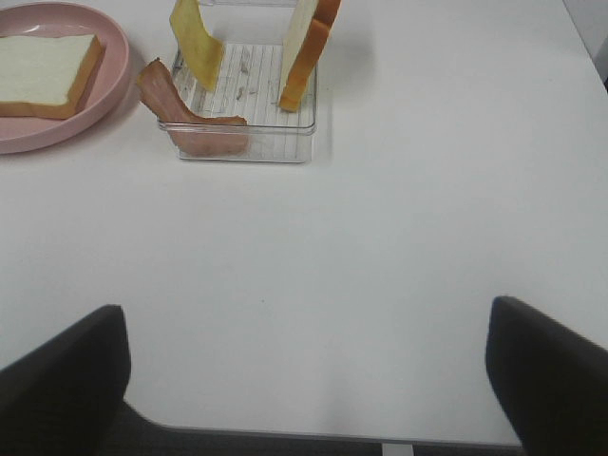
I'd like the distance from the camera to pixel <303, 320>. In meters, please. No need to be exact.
0.34 meters
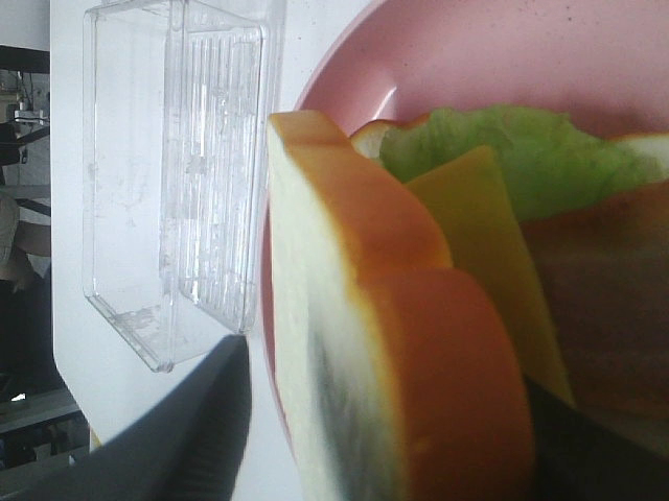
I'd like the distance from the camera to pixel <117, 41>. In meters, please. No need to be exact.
0.33 meters
